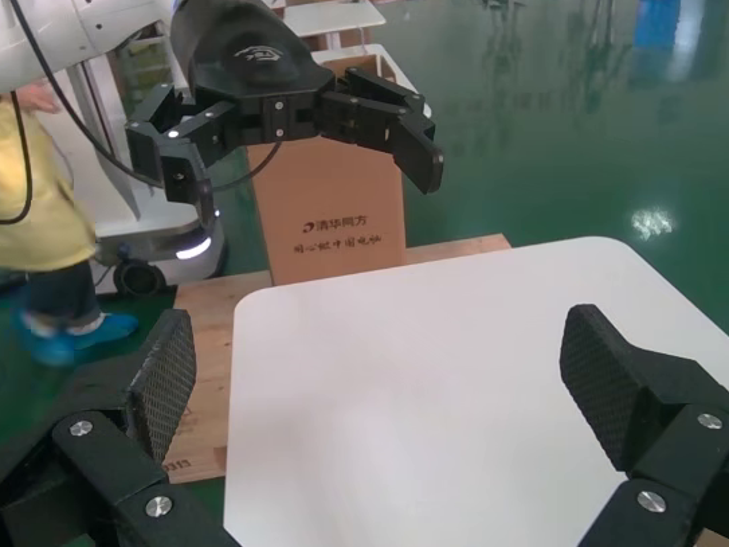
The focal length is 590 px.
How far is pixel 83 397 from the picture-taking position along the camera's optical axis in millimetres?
107

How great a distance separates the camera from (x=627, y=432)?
119 millimetres

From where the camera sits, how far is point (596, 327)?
0.14 metres

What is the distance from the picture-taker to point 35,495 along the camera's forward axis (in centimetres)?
8.9

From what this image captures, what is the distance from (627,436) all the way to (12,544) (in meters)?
0.11

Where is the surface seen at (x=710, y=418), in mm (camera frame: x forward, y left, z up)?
(100, -59, -25)

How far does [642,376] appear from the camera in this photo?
11.7cm

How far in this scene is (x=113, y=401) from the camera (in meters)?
0.10

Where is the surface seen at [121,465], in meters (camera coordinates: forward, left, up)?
(0.087, 0.037, -0.029)

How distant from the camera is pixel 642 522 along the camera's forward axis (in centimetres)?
7.6

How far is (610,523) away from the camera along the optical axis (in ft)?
0.25

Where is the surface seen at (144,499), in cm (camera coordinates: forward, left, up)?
(8.1, 3.1, -3.2)

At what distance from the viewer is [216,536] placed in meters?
0.07
